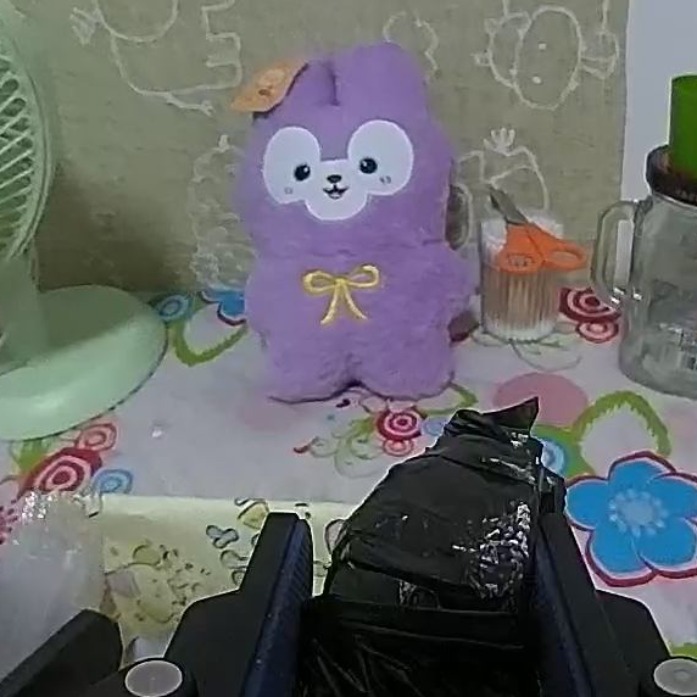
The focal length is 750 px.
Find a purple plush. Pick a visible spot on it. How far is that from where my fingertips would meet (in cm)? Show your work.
Where the fingertips would meet: at (421, 553), depth ≈ 12.9 cm
Purple plush: at (356, 289), depth ≈ 43.1 cm
Forward = object depth − fingertip depth = 43.1 − 12.9 = 30.2 cm
Right of the fingertips ≈ -3.5 cm
Down from the fingertips ≈ -6.9 cm
Total distance = √(forward² + right² + down²) = √(30.2² + (-3.5)² + (-6.9)²) = 31.2 cm
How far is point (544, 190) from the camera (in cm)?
52.9
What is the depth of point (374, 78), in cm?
45.6
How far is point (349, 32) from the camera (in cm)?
47.4
